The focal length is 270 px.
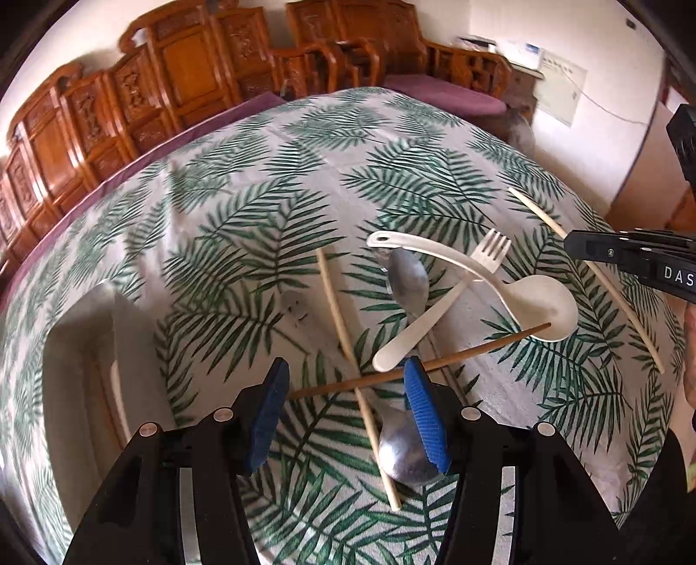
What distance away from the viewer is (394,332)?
6.83 inches

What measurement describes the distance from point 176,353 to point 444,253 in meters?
0.21

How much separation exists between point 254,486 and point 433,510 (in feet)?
0.35

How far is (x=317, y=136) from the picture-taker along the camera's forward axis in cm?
33.6

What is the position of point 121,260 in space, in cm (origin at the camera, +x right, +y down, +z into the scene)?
(-27.0, -4.2, 23.2)

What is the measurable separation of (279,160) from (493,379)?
0.33 metres

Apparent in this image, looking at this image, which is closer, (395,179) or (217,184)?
(395,179)

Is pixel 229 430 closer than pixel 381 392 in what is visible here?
Yes

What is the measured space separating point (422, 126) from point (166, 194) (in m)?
0.40

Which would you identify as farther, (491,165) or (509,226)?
(491,165)

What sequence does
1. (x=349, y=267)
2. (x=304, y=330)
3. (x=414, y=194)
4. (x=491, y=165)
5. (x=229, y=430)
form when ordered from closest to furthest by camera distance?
(x=229, y=430) < (x=304, y=330) < (x=349, y=267) < (x=414, y=194) < (x=491, y=165)

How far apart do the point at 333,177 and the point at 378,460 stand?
0.871 ft

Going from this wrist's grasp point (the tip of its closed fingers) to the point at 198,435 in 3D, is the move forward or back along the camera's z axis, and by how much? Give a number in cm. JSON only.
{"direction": "back", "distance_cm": 6.6}

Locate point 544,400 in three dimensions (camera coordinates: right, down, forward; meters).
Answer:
(0.136, 0.072, 0.138)

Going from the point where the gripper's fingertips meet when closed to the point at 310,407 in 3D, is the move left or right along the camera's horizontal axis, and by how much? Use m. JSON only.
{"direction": "left", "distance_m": 0.022}

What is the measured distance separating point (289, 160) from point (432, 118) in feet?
0.88

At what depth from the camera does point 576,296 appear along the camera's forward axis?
177 mm

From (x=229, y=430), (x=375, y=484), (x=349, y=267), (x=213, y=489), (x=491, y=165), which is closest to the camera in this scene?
(x=213, y=489)

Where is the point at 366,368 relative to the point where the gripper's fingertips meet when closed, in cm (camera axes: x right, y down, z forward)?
(1.2, 1.0, 3.1)

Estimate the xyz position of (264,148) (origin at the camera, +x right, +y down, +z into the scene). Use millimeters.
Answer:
(-118, -209, 327)

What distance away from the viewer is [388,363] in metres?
0.15

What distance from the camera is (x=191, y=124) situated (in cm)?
77.2

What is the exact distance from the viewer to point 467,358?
16.0cm

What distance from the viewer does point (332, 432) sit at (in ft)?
0.47

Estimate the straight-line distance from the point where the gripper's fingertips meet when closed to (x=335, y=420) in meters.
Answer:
0.04

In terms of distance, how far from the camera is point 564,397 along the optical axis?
13.5 cm

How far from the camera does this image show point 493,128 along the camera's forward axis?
0.82m
